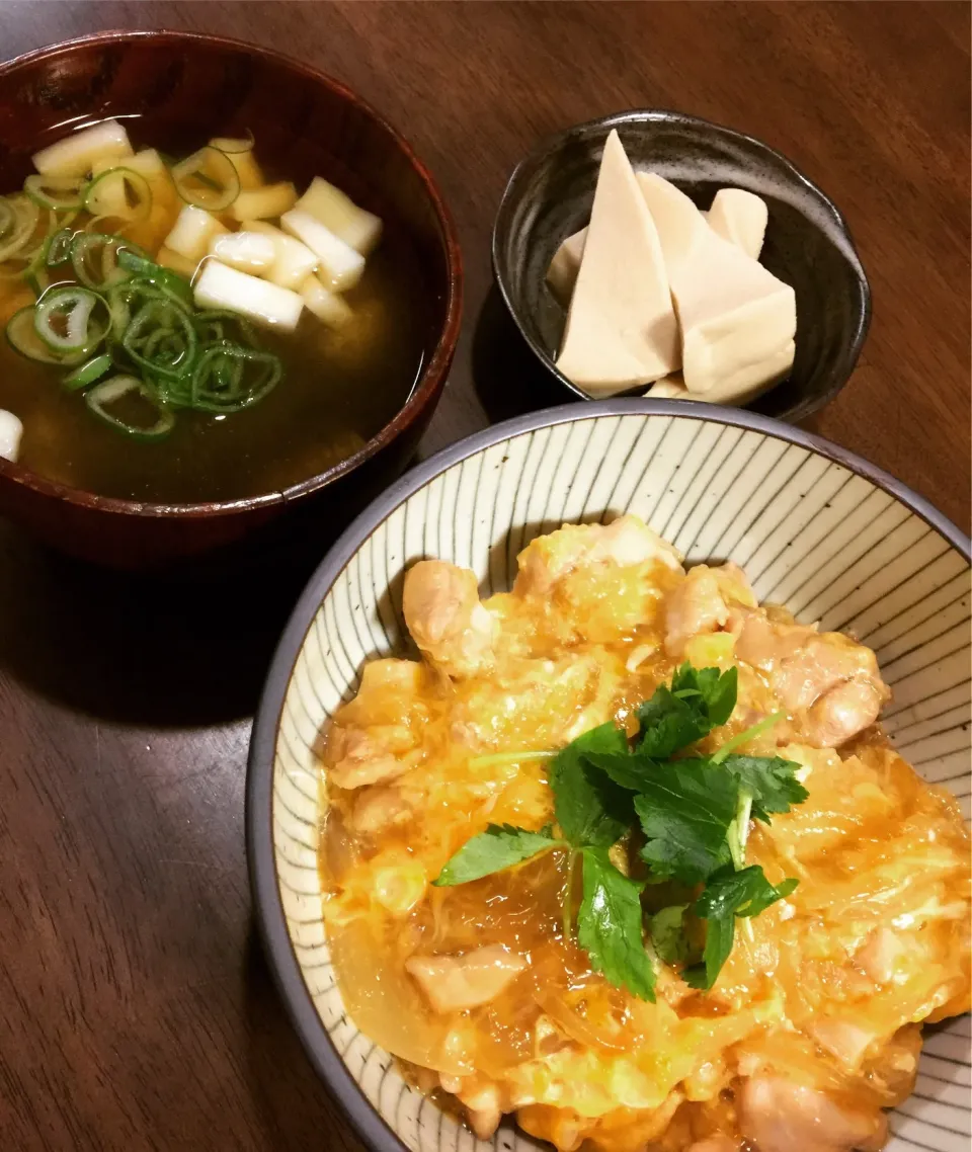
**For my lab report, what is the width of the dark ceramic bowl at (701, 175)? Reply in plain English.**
Maybe 9.9 cm.

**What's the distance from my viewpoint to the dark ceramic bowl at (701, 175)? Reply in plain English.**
Estimated at 40.1 cm.

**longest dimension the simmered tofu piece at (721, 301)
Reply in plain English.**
6.0 cm.

